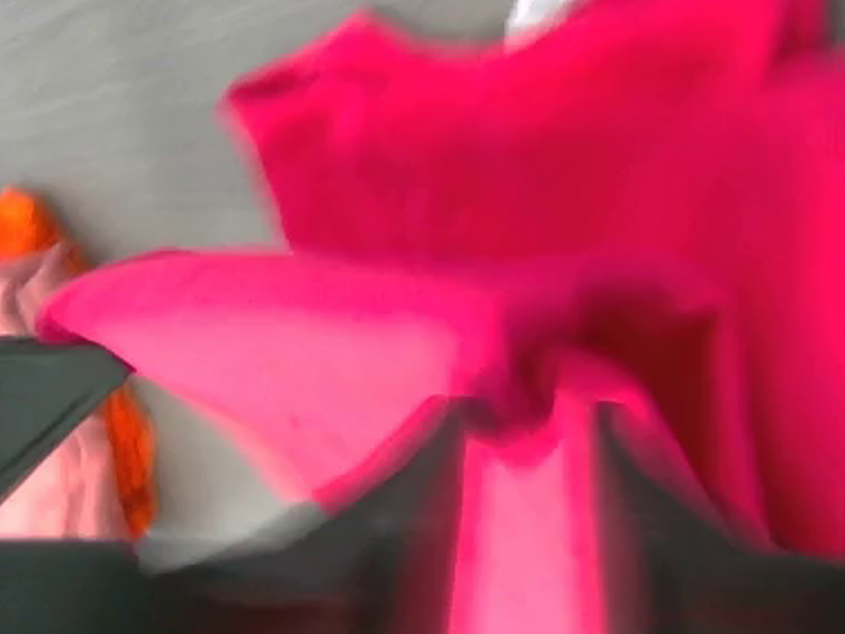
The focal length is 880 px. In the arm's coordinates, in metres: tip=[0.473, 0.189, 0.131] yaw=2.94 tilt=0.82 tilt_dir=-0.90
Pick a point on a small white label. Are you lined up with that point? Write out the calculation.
Small white label: at (543, 7)
Going straight down, the gripper lands at: (785, 257)
Offset right in the picture ≈ -0.081 m
Offset up in the picture ≈ 0.056 m
Picture right, in the arm's axes = (cos(yaw), sin(yaw)) = (cos(2.94), sin(2.94)) = (-0.980, 0.200)
Picture up, in the arm's axes = (-sin(yaw), cos(yaw)) = (-0.200, -0.980)
Move = offset right × picture right + offset up × picture up = -0.081 × (-0.980, 0.200) + 0.056 × (-0.200, -0.980) = (0.068, -0.071) m
New position = tip + move = (0.473, 0.189) + (0.068, -0.071) = (0.541, 0.118) m
Distance to move = √(0.068² + (-0.071)²) = 0.098 m
Lined up (within 0.02 m)? 0.098 ≥ 0.02, so no
